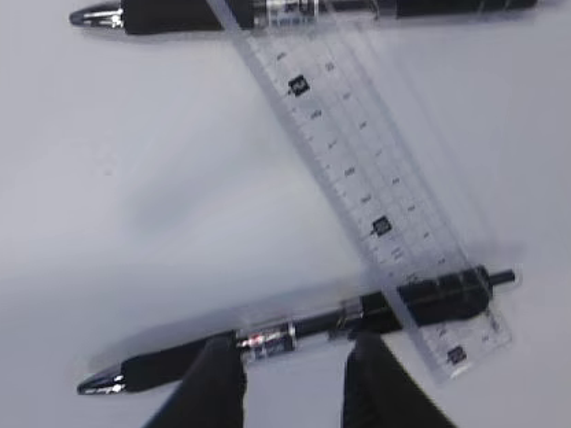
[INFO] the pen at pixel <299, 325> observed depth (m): 0.225
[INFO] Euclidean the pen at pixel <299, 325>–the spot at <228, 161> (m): 0.060
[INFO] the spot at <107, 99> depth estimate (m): 0.215
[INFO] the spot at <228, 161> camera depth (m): 0.220
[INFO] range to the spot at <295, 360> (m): 0.234
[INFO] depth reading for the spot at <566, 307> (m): 0.233
